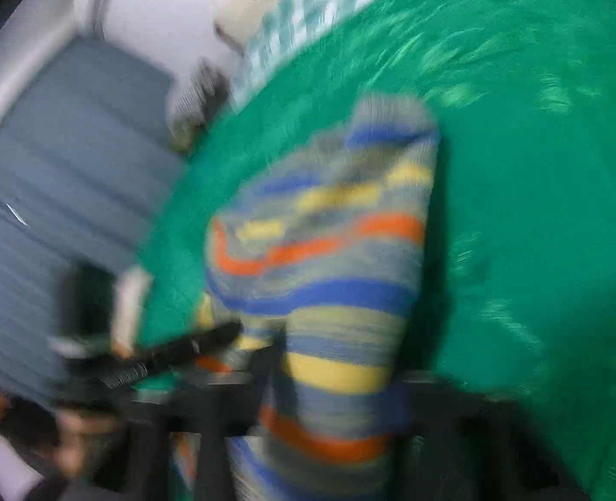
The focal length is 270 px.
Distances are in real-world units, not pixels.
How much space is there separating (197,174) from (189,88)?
5.056 ft

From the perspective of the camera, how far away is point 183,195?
588 millimetres

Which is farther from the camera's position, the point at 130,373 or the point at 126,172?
the point at 126,172

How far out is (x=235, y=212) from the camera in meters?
0.205

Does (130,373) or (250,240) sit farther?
(250,240)

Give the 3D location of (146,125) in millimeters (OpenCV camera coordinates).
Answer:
(-1343, -1029, 1715)

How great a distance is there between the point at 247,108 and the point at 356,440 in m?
0.627

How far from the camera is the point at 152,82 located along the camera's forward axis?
5.565 ft

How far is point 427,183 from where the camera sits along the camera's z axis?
3.68 inches

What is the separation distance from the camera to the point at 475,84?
94 mm

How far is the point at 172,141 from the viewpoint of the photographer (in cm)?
177.9

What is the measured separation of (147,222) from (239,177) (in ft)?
5.748

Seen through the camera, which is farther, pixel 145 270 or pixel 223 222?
pixel 145 270

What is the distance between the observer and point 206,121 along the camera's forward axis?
5.962ft

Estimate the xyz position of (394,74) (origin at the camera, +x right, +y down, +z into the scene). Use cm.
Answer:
(6.0, -12.9, 15.4)

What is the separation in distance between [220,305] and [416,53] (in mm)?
238

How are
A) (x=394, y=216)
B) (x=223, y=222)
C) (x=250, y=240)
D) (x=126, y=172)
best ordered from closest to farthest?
1. (x=394, y=216)
2. (x=250, y=240)
3. (x=223, y=222)
4. (x=126, y=172)

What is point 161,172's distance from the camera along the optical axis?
168.1 centimetres

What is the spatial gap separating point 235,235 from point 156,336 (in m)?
0.232

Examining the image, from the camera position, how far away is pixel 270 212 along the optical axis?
0.165 m

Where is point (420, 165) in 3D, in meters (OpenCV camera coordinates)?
(0.045, -0.035, 0.096)

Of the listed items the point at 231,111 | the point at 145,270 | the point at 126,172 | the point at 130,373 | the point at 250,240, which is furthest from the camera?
the point at 126,172

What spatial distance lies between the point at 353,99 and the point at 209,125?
2045mm
